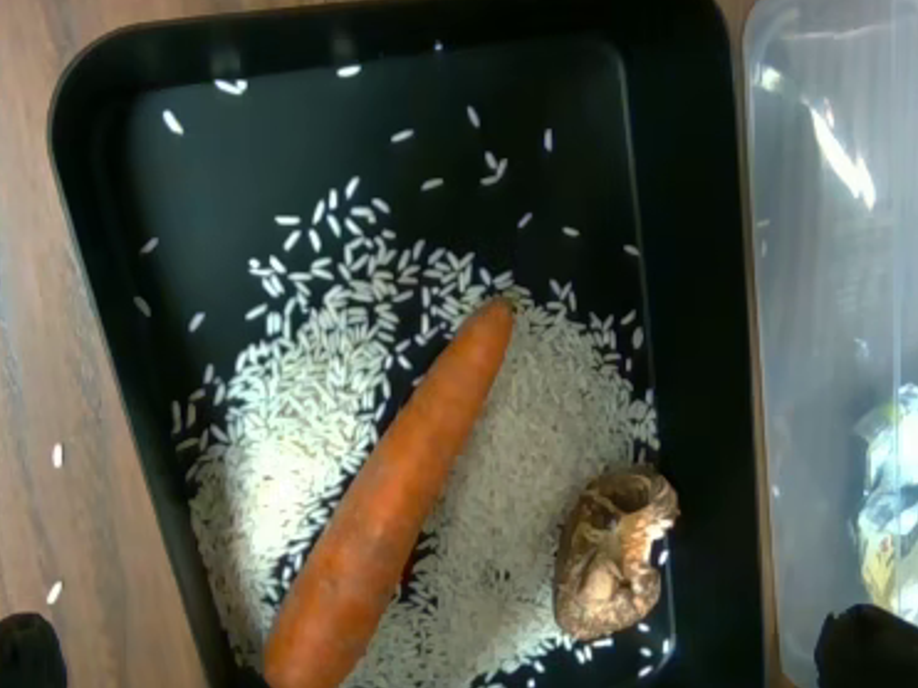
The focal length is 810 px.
- Operator check: the black tray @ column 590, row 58 left or right of TCP?
- Right
- Does aligning the hand with the carrot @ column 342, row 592 involve moving right? Yes or no?
- No
- camera view, up or down, to get the fingers pointed at the black tray
- Up
- Is the black tray still farther away than 100 millimetres along the line the tool tip is pointing? Yes or no?
- Yes
- The carrot: how far in front of the fingers, along the direction the hand points?
- Roughly 111 millimetres
